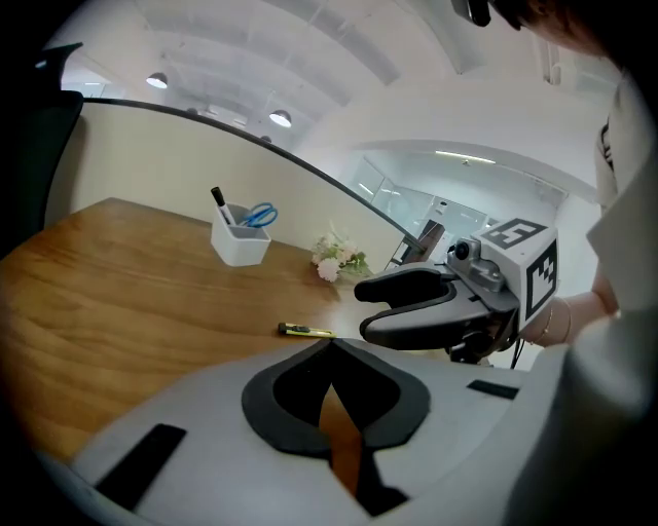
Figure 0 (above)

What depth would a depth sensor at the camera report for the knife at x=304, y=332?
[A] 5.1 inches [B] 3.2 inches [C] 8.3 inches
[C] 8.3 inches
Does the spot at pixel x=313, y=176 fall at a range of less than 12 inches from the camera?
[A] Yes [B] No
[B] No
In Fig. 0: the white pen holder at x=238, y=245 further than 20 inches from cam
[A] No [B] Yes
[A] No
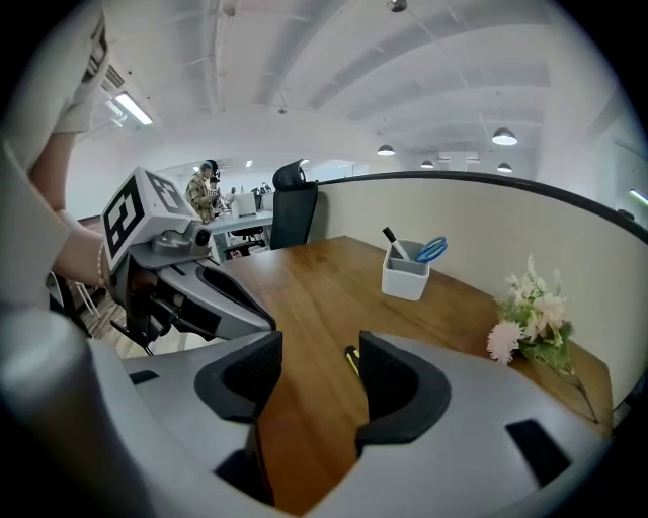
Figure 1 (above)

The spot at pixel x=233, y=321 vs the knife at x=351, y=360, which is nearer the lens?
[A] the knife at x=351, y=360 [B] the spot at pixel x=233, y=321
[B] the spot at pixel x=233, y=321
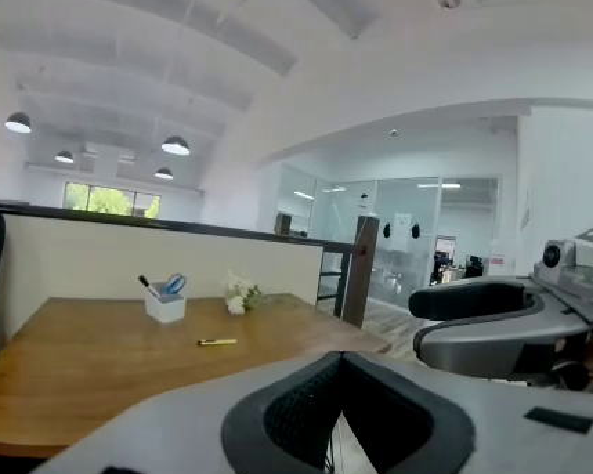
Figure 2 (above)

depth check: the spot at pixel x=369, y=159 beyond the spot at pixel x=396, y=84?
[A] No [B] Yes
[B] Yes
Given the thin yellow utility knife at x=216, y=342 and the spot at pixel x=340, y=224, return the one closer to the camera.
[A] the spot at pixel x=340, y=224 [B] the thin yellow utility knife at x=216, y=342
[B] the thin yellow utility knife at x=216, y=342
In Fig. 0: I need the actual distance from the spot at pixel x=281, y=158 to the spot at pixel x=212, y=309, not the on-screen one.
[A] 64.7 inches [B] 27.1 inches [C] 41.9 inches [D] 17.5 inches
[D] 17.5 inches
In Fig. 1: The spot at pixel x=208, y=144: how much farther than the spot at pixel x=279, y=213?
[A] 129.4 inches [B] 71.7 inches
[B] 71.7 inches
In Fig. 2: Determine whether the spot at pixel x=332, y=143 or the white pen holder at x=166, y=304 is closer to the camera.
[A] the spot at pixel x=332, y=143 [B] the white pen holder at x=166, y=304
[B] the white pen holder at x=166, y=304
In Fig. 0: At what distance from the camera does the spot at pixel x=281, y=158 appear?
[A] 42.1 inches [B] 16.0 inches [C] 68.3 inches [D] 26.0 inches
[B] 16.0 inches
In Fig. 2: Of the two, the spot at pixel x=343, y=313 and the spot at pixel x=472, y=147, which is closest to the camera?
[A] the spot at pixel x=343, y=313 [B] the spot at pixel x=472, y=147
[A] the spot at pixel x=343, y=313
